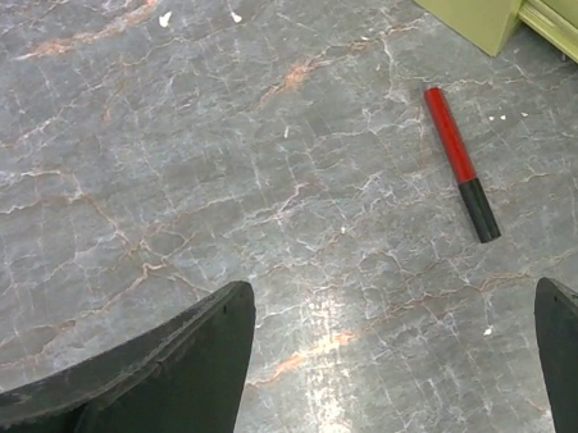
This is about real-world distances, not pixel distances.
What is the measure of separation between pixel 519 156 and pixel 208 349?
0.268 metres

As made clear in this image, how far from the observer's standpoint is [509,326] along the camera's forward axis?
310 mm

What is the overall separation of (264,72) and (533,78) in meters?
0.172

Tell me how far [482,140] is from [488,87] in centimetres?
3.5

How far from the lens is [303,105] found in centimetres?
35.8

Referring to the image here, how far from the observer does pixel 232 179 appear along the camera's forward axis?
1.186 feet

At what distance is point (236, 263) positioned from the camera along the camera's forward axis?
0.353 metres

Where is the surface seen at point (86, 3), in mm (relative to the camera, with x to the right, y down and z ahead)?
(-131, -142, 402)

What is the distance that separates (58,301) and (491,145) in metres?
0.286

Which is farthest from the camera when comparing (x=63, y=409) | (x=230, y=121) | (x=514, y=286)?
(x=230, y=121)

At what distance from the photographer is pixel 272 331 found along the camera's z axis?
1.123 feet

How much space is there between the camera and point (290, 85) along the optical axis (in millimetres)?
362

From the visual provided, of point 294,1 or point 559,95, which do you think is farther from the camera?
point 294,1

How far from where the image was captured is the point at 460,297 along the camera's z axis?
31.9 cm

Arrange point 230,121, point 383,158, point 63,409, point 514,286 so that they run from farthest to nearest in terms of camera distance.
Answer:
point 230,121
point 383,158
point 514,286
point 63,409

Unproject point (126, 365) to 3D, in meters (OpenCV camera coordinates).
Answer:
(-0.025, 0.024, 0.095)

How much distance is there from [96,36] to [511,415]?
0.357 m

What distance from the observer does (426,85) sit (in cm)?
34.2

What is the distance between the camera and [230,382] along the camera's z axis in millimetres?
129

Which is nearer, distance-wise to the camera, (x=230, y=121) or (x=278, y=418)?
(x=278, y=418)

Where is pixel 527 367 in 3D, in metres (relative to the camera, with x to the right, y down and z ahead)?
(0.139, 0.089, 0.305)

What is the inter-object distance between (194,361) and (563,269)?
26.9 cm

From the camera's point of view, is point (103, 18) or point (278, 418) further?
point (103, 18)
